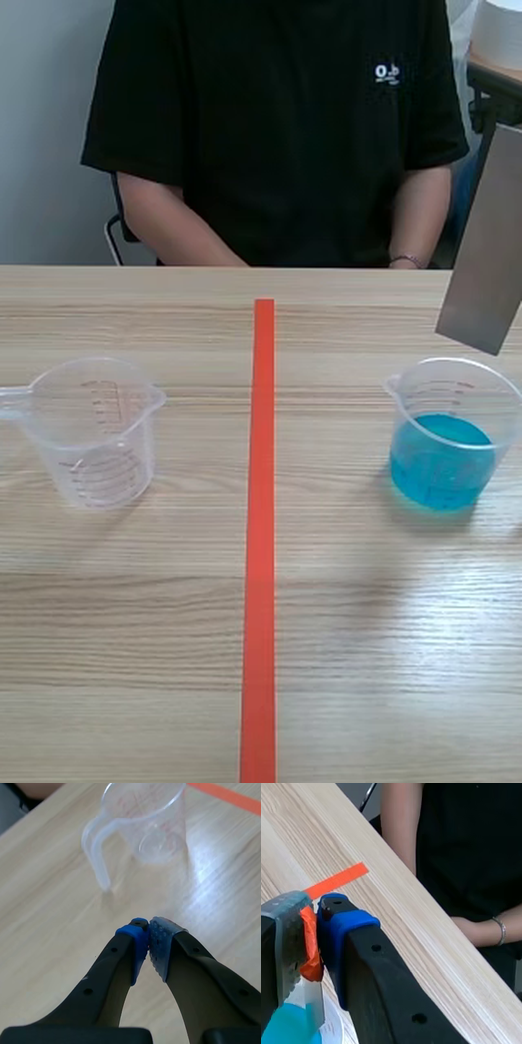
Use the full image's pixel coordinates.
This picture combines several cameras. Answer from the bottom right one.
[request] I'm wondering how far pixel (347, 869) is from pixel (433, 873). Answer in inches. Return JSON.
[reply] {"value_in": 10.2}
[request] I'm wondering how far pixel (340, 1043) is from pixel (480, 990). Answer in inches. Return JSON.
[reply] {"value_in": 10.0}
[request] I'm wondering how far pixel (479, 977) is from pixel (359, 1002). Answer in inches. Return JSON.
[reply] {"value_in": 17.9}
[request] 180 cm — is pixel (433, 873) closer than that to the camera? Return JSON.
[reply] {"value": true}
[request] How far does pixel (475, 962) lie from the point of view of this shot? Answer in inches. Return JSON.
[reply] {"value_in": 21.0}
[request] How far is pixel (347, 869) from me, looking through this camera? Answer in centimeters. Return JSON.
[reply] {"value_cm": 51.6}
